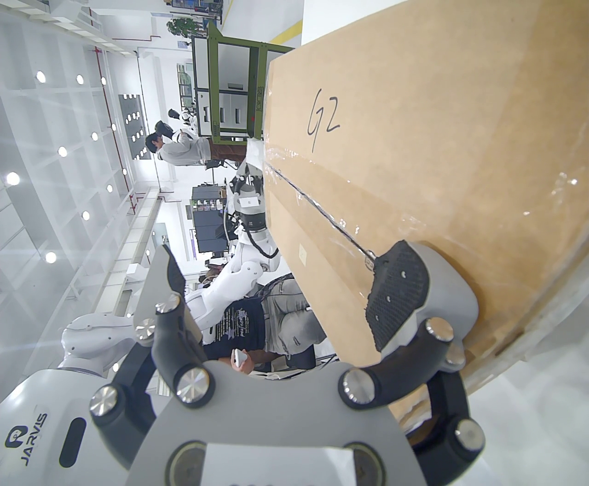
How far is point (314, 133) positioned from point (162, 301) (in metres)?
0.154

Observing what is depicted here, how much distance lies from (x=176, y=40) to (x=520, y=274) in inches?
268.47

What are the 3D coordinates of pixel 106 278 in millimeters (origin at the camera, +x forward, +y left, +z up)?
(4758, 4202, -1006)

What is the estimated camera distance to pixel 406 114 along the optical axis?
0.315 feet

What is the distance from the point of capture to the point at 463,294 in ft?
0.243

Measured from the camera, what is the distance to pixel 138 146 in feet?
18.213

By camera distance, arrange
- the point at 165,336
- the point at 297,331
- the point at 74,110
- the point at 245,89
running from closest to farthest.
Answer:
1. the point at 165,336
2. the point at 297,331
3. the point at 245,89
4. the point at 74,110

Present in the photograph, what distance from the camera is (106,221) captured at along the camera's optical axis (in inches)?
200.48

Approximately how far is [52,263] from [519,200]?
18.520 ft

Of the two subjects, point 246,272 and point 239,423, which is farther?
point 246,272

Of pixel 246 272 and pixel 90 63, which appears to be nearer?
pixel 246 272

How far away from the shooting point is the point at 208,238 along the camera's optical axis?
5.118 metres

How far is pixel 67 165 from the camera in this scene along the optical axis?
160.67 inches

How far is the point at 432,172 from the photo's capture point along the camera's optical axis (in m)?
0.089

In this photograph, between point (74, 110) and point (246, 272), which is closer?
point (246, 272)

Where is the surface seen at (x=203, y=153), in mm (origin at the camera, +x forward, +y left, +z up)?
(2479, 1006, 923)

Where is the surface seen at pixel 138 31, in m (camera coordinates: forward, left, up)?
(4.380, 3.392, 4.497)

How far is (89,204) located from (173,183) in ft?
6.046

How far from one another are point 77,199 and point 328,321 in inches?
241.72

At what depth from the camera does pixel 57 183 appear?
12.583 feet

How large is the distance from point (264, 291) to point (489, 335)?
4.076ft

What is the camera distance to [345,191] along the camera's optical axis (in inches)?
5.69

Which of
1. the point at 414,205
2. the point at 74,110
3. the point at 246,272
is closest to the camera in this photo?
the point at 414,205
